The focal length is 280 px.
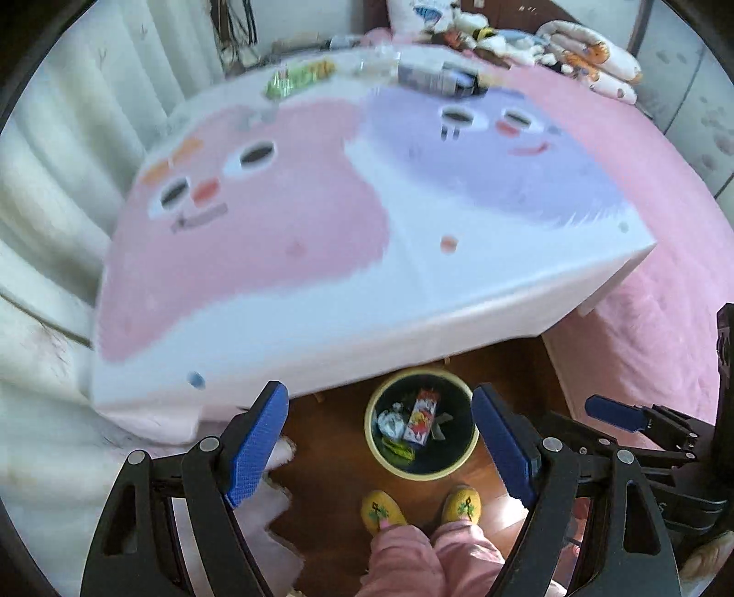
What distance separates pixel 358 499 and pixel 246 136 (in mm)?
829

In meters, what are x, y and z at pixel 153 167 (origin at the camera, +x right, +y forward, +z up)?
(-0.346, 0.291, 0.226)

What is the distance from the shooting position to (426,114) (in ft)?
0.96

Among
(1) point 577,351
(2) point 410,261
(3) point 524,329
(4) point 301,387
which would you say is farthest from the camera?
(1) point 577,351

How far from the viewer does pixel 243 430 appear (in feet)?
0.26

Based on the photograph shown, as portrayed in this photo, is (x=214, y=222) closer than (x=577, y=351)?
Yes

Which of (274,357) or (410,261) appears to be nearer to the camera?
(274,357)

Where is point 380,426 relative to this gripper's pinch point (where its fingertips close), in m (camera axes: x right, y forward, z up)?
(0.006, 0.530, -0.242)

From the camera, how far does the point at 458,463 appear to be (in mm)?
486

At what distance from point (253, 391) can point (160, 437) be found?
0.18 m

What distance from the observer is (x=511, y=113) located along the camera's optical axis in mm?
305

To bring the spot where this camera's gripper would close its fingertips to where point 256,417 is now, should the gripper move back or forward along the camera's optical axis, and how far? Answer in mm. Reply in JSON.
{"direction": "back", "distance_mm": 44}

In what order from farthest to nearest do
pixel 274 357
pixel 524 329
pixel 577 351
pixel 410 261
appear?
pixel 577 351 > pixel 524 329 > pixel 410 261 > pixel 274 357

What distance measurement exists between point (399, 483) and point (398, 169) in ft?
2.41

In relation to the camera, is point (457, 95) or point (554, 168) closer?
point (554, 168)

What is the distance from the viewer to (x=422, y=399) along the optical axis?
0.65 m

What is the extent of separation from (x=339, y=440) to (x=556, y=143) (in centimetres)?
79.8

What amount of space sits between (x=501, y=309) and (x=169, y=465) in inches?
9.00

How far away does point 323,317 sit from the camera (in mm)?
195

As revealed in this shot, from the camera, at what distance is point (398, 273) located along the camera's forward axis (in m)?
0.21

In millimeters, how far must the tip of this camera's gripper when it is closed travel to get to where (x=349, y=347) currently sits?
66

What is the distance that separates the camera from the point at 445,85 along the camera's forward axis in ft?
0.96

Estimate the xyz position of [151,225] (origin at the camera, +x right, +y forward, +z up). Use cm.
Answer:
(-26.4, 24.0, 10.2)

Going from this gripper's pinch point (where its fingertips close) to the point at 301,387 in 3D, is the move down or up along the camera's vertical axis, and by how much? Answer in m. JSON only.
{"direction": "down", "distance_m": 0.033}

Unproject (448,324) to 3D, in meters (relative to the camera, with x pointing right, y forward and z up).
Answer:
(0.052, 0.205, -0.008)

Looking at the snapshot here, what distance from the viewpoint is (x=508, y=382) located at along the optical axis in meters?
0.78

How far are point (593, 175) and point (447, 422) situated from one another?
0.59m
